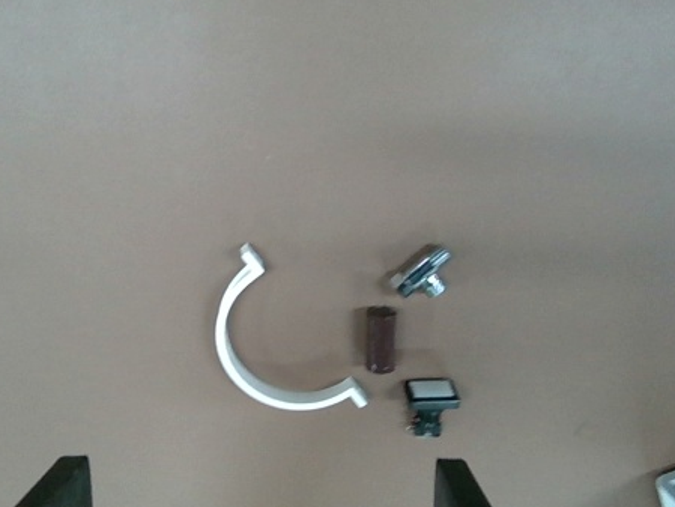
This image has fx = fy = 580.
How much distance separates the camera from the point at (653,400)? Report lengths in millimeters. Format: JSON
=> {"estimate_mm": 640}
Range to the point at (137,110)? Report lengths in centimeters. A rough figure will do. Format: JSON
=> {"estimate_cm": 50}
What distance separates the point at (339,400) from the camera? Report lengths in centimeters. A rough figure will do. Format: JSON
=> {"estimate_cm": 60}
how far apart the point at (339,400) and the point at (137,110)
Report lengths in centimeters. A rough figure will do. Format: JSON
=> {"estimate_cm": 34}
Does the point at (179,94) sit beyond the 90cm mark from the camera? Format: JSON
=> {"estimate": false}
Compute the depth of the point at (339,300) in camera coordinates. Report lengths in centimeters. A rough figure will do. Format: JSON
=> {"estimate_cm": 57}
